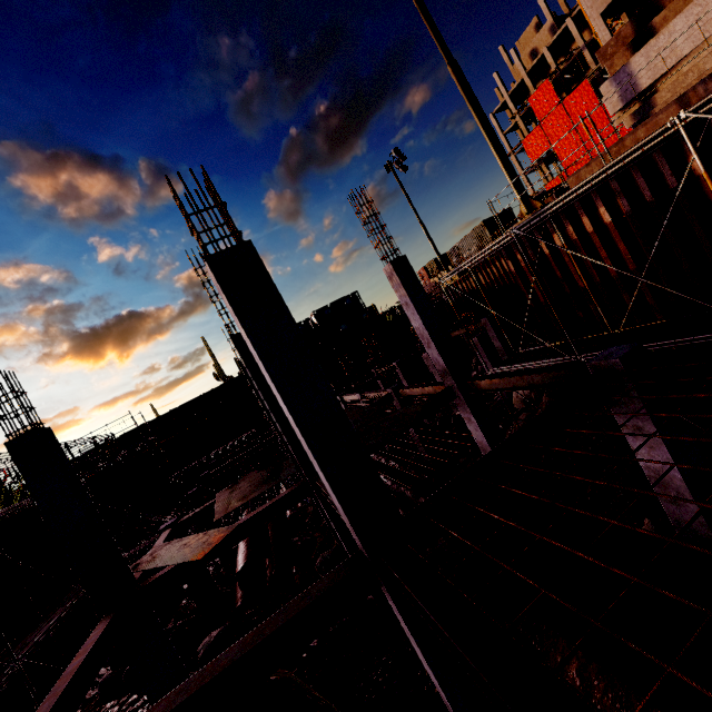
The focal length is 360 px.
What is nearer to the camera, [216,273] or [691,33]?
[216,273]

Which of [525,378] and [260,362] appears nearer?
[260,362]

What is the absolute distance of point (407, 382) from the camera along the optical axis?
26422mm

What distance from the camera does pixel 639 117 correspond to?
10.3 m

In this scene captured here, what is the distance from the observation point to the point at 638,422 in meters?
6.05

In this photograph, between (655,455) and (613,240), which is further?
(613,240)

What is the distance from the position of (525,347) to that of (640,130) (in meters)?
15.8

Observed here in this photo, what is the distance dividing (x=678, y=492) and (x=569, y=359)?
186 inches

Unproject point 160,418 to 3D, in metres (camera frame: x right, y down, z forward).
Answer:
(-17.76, 5.72, 32.38)

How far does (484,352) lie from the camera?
16.9 m

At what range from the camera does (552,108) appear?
5125cm

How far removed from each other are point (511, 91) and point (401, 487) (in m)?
69.7

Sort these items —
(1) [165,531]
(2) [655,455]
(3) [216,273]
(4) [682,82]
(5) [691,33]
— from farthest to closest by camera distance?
(1) [165,531]
(4) [682,82]
(5) [691,33]
(2) [655,455]
(3) [216,273]

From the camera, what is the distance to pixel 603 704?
5.70 meters

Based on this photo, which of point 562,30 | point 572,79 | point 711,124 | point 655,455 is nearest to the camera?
point 655,455

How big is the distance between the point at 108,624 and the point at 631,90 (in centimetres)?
1815

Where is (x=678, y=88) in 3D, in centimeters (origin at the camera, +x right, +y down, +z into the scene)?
(847, -704, 937)

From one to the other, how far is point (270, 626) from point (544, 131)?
74.1m

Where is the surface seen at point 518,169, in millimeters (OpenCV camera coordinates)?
(28384, -32453, 62000)

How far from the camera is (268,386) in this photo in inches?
357

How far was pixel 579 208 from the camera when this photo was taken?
31.4ft

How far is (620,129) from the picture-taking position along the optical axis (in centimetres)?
4572

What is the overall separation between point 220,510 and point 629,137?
15233 mm
